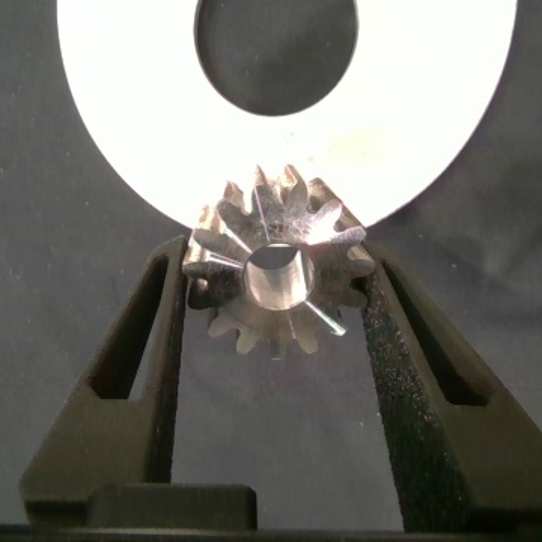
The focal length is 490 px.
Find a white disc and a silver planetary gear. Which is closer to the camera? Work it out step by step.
White disc: pixel (378, 137), depth ~ 15.8 cm
Silver planetary gear: pixel (276, 283), depth ~ 11.4 cm
Compare the depths: 11.4 < 15.8
Answer: silver planetary gear
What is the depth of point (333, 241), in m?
0.105
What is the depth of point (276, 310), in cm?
11.0
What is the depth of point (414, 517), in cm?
8.3
